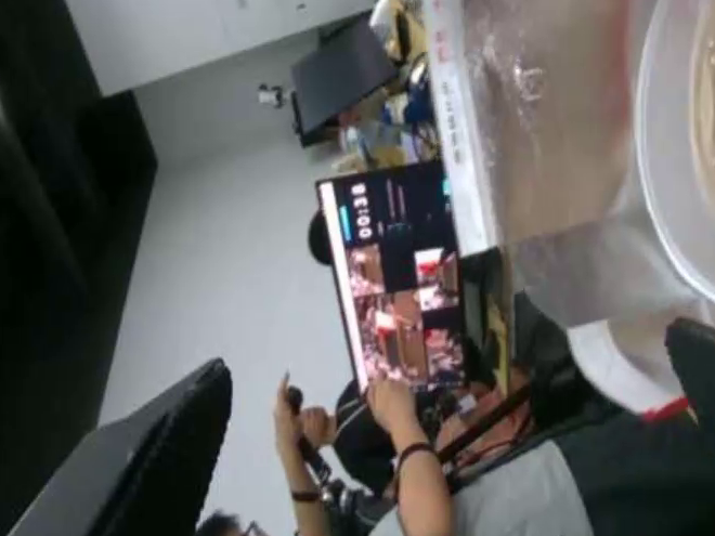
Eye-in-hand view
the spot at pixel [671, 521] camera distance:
36.5 inches
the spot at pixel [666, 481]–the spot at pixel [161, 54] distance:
177.6 inches
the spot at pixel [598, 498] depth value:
38.1 inches
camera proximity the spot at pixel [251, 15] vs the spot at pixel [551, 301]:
the spot at pixel [551, 301]
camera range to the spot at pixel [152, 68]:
180.4 inches
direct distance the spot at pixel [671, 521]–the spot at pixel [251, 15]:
168.6 inches
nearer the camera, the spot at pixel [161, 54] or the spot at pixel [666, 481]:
the spot at pixel [666, 481]
